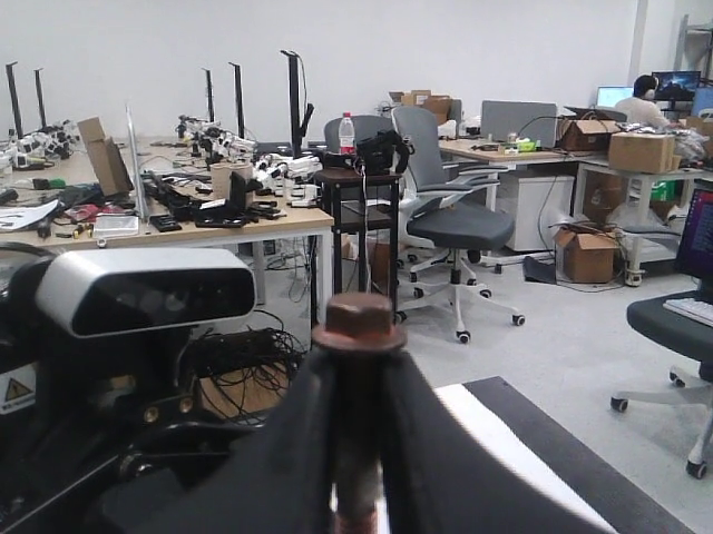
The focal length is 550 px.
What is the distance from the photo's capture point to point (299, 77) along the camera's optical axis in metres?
1.967

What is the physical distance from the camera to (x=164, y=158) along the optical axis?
318.4 centimetres

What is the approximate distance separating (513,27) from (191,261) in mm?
4914

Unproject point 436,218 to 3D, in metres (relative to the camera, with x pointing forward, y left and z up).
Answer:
(2.715, -0.396, 0.114)

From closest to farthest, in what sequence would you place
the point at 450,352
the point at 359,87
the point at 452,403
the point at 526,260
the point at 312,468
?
1. the point at 312,468
2. the point at 452,403
3. the point at 450,352
4. the point at 526,260
5. the point at 359,87

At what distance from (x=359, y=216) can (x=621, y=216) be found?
1988 millimetres

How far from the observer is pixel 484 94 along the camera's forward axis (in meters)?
4.658

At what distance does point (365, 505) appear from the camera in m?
0.117

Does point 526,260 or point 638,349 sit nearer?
point 638,349

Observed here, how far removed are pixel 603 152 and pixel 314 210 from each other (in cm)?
218.8

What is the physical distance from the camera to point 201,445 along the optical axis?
0.190 meters

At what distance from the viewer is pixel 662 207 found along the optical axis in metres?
3.455

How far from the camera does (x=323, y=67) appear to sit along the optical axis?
4.199m

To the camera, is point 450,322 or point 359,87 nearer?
point 450,322

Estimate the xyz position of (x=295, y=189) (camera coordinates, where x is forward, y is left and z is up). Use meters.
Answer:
(1.986, 0.223, 0.189)

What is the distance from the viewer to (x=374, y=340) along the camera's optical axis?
114mm

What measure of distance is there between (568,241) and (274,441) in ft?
10.988

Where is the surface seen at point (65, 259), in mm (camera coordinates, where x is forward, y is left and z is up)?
(192, 102, -6)

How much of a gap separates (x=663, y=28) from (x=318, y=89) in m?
3.265

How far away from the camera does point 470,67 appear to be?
455.7 centimetres

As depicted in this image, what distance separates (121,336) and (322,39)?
13.928 ft

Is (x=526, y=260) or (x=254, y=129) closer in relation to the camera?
(x=526, y=260)

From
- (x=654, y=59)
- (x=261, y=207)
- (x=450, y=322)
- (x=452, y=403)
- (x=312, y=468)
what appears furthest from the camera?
(x=654, y=59)
